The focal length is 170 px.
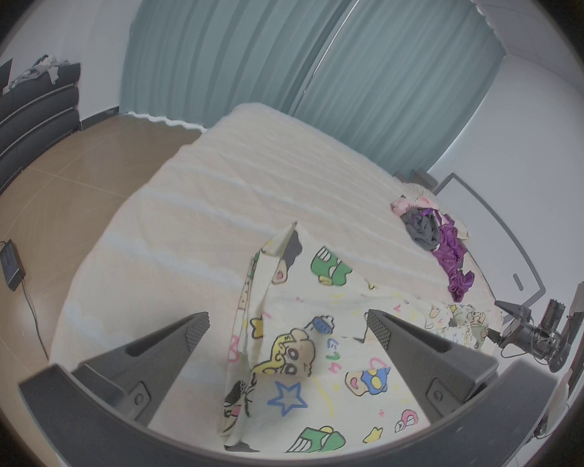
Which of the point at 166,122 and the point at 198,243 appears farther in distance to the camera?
the point at 166,122

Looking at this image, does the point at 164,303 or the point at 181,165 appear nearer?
the point at 164,303

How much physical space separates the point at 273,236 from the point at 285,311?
0.09m

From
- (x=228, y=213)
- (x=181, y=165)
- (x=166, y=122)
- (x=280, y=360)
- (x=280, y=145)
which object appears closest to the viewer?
(x=280, y=360)

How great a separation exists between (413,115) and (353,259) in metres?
1.86

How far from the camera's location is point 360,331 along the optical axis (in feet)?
0.41

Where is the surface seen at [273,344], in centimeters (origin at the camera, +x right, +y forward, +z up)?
(-1.2, 10.3, -7.7)

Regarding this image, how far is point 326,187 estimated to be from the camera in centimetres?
36.9

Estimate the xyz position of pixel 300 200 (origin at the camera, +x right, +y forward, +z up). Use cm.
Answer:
(1.4, 27.9, 5.5)

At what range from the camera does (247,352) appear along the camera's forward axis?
0.10 m

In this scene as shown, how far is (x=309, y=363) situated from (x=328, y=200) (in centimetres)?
28.0

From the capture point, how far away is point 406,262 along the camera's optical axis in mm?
319

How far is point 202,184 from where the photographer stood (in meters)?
0.20

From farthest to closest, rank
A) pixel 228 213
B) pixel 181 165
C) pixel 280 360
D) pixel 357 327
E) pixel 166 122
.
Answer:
pixel 166 122 > pixel 181 165 > pixel 228 213 > pixel 357 327 > pixel 280 360

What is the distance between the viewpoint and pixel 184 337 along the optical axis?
65 mm

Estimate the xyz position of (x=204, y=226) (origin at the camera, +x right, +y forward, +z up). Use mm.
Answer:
(-91, 162, 7)

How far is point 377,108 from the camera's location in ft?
3.83

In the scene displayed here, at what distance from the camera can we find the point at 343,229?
0.28 meters

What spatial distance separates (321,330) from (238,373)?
7.0cm

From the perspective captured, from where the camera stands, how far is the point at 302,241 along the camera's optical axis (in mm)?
171

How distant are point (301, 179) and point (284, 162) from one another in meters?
0.06

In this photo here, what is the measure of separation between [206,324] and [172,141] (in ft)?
4.68

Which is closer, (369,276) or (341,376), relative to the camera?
(341,376)
